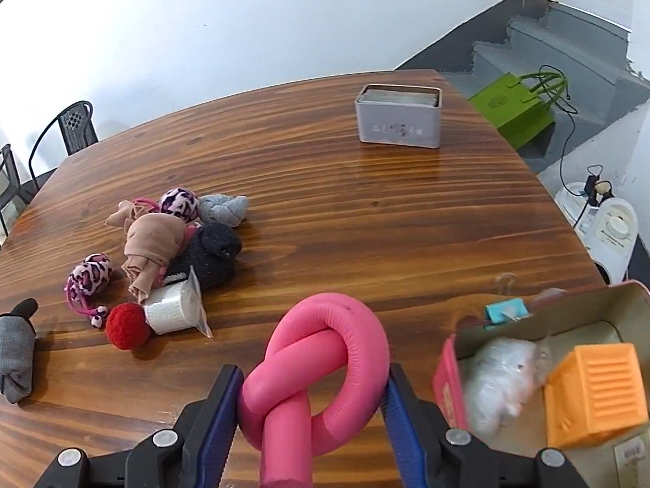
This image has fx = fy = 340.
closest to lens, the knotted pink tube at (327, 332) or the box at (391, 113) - the knotted pink tube
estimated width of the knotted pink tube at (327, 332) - 41 millimetres
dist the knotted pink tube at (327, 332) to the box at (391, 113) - 351 millimetres
